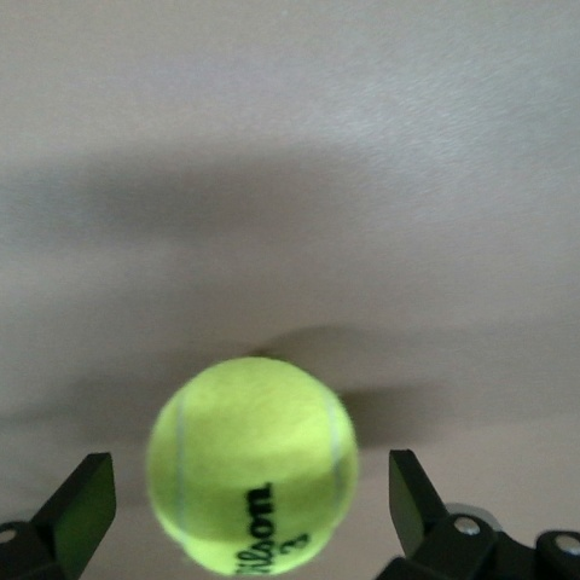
Operator: I'm trying to aim at the fuzzy yellow-green tennis ball at pixel (254, 460) — tell me the sideways and up/down shift.
Robot: About 0.3cm to the right and 1.7cm up.
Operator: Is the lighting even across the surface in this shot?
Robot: No, there are soft dark shadows across it and a brighter sheen toward the upper right.
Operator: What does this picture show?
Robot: It shows a Wilson tennis ball between the two black fingers of a gripper, on a plain grey surface.
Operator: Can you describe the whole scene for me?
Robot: A bright yellow-green tennis ball with black lettering sits on a plain greyish surface. Two black gripper fingers reach in from the lower left and lower right, one on each side of the ball. Soft shadows fall across the surface behind it.
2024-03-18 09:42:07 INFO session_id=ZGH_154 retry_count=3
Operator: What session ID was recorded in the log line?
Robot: The session ID recorded is ZGH_154.
